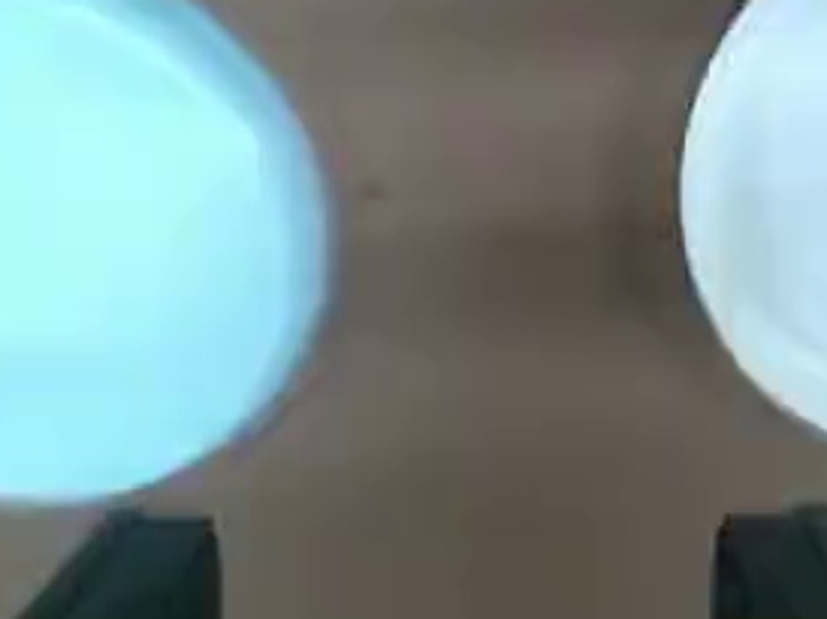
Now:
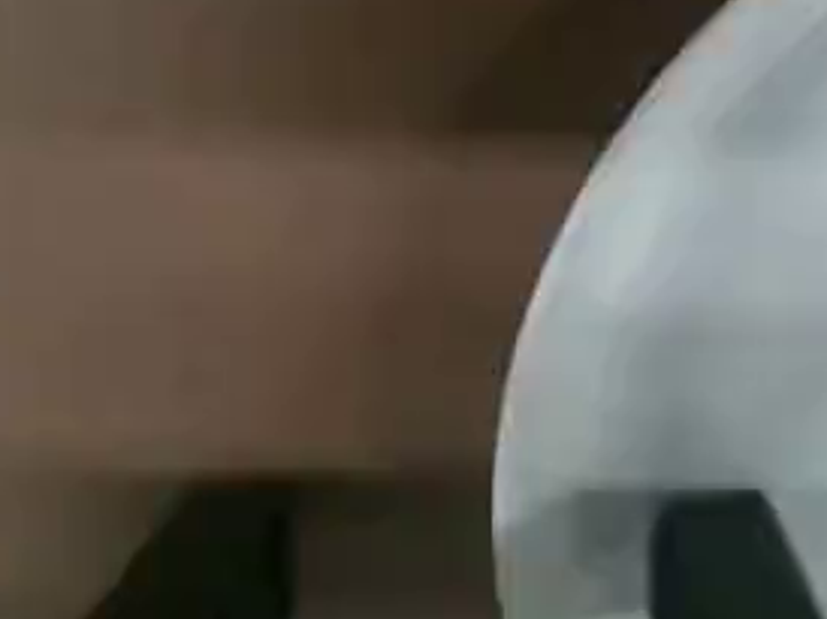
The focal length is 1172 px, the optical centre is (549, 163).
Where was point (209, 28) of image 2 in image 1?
[534, 38]
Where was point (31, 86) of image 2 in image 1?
[460, 74]
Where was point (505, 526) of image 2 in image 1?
[689, 229]
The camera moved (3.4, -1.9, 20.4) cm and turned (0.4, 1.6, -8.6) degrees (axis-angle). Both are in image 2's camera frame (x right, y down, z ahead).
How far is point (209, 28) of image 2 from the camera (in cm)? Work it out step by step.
In image 1: (534, 38)
Lens distortion: small
Corrected for the turn = (534, 38) rotated by (-0.4, -1.6, 8.6) degrees = (520, 43)
Parallax in x = 520 − 209 = 311 px
Pixels from centre = 520 − 549 = -29 px
Depth = (focal length × move right − pixels from centre × move ahead) ÷ parallax = (1172 × 3.4 − (-29) × 20.4) ÷ 311 = (3984.8 − (-591.6)) ÷ 311 = 4576.4 ÷ 311 = 14.7 cm
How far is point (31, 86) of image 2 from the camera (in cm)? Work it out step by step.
In image 1: (460, 74)
Lens distortion: small
Corrected for the turn = (460, 74) rotated by (-0.4, -1.6, 8.6) degrees = (441, 67)
Parallax in x = 441 − 31 = 410 px
Pixels from centre = 441 − 549 = -108 px
Depth = (focal length × move right − pixels from centre × move ahead) ÷ parallax = (1172 × 3.4 − (-108) × 20.4) ÷ 410 = (3984.8 − (-2203.2)) ÷ 410 = 6188 ÷ 410 = 15.1 cm
